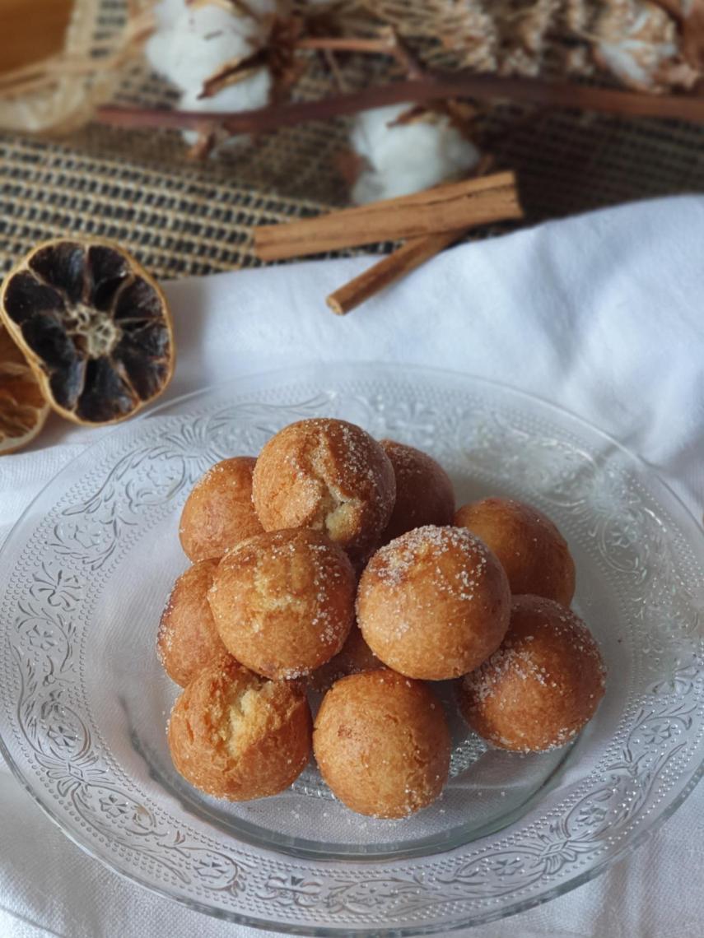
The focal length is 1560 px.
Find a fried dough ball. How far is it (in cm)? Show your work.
Location: (536, 680)
Endpoints: (496, 745), (574, 615)
Size in pixels = sqrt((574 - 496)**2 + (745 - 615)**2) = 152 px
True size ~ 3.6 cm
Distance = focal length * true size / size in pixels = 1560 * 3.6 / 152 = 36.9 cm
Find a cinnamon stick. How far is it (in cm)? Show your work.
Location: (395, 218)
Endpoints: (254, 248), (517, 193)
Size in pixels = sqrt((517 - 254)**2 + (248 - 193)**2) = 269 px
True size ~ 8.7 cm
Distance = focal length * true size / size in pixels = 1560 * 8.7 / 269 = 50.5 cm
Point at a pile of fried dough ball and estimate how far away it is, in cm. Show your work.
Location: (364, 624)
Endpoints: (165, 610), (594, 640)
Size in pixels = sqrt((594 - 165)**2 + (640 - 610)**2) = 430 px
True size ~ 10.1 cm
Distance = focal length * true size / size in pixels = 1560 * 10.1 / 430 = 36.6 cm
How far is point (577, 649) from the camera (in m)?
0.37
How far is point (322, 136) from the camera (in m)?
0.58
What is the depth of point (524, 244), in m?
0.49
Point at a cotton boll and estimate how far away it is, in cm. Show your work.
Location: (407, 154)
Endpoints: (361, 155), (477, 149)
Size in pixels = sqrt((477 - 361)**2 + (155 - 149)**2) = 116 px
True size ~ 4.0 cm
Distance = focal length * true size / size in pixels = 1560 * 4.0 / 116 = 53.8 cm
